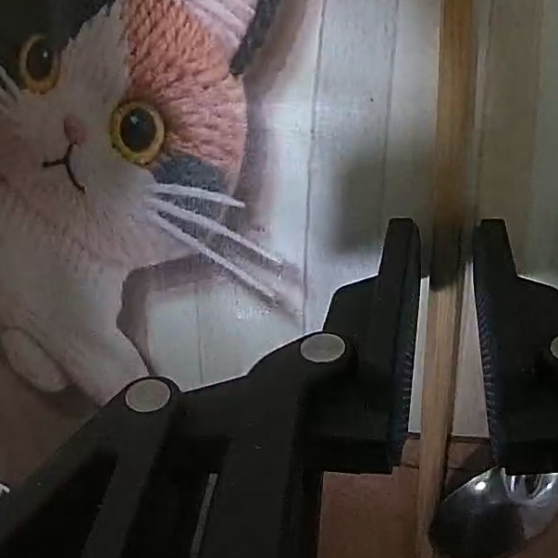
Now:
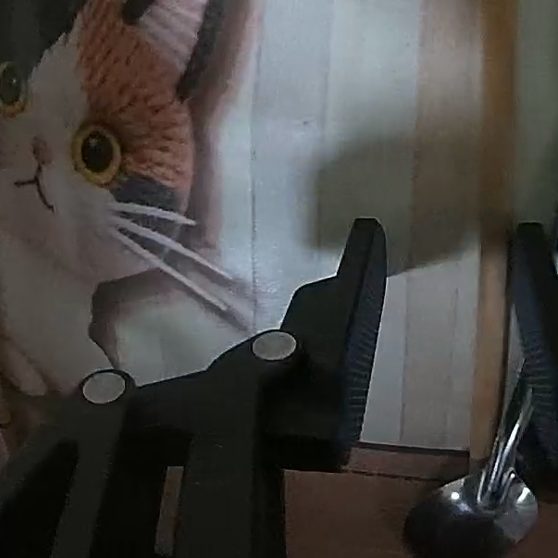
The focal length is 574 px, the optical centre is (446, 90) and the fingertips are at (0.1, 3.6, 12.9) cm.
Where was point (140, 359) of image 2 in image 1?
[173, 351]
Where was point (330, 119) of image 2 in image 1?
[395, 98]
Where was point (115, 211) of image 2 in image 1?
[154, 193]
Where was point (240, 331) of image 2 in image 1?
[287, 321]
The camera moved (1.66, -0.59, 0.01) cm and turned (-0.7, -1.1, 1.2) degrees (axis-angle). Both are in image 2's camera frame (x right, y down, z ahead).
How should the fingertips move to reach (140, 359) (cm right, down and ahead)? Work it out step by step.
In image 1: (173, 351)
Lens distortion: too large to triangulate
Depth ~ 12.8 cm
Right of the camera ~ -8.4 cm
Down from the camera ~ 7.4 cm
From the fingertips = (right, down, depth) - fingertips = (-8.4, 7.4, 12.8) - (0.1, 3.6, 12.9) = (-8.5, 3.8, -0.1) cm
Between the fingers? no
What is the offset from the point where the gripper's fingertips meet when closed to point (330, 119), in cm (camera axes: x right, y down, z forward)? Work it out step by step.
In image 1: (395, 98)
Lens distortion: small
Without the rotation = (395, 98) rotated by (0.7, 1.1, -1.2) degrees = (406, 92)
Shift in x = 406 - 330 = 76 px
Pixels from centre = 406 - 446 = -40 px
Depth = (focal length * move right - pixels from centre * move ahead) / shift = (574 * 1.66 - (-40) * 0.01) / 76 = (952.84 - (-0.4)) / 76 = 953.24 / 76 = 12.5 cm
Right of the camera = (x - centre x) * depth / focal length = (330 - 446) * 12.5 / 574 = -2.5 cm
Down from the camera = (y - centre y) * depth / focal length = (119 - 90) * 12.5 / 574 = 0.6 cm
From the fingertips = (right, down, depth) - fingertips = (-2.5, 0.6, 12.5) - (0.1, 3.6, 12.9) = (-2.6, -3.0, -0.4) cm
Between the fingers? no
